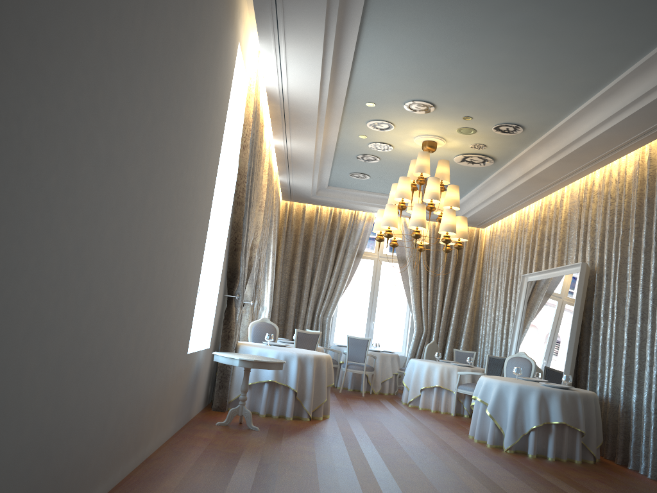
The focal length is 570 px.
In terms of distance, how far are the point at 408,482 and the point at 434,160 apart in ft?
20.8

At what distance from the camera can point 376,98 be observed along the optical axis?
25.2ft

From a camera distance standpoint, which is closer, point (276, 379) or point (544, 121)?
point (276, 379)

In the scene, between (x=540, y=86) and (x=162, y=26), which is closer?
(x=162, y=26)

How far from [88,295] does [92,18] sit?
4.22ft

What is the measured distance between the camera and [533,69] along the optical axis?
20.7ft

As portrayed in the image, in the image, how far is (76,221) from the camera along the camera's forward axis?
8.37ft

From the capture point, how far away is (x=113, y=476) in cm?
367

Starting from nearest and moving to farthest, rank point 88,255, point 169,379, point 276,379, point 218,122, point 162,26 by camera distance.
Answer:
point 88,255 < point 162,26 < point 169,379 < point 218,122 < point 276,379

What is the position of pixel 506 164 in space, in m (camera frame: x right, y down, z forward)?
(3.02, -1.39, 9.64)

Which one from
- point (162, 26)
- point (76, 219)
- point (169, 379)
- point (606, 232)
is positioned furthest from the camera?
point (606, 232)

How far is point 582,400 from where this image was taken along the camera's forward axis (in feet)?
22.8

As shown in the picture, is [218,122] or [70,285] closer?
[70,285]

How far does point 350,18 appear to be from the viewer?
225 inches

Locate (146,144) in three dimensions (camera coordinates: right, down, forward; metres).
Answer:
(-1.08, -0.61, 3.39)

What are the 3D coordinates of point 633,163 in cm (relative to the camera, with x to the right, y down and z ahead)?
(426, -116, 795)

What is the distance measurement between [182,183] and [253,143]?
2980 mm

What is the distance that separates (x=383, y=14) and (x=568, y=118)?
10.5ft

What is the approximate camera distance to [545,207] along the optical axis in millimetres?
10682

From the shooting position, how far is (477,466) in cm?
586

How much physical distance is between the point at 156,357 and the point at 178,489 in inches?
39.4

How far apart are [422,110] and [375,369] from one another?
5.63 metres

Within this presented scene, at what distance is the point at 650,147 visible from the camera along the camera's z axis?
743 centimetres
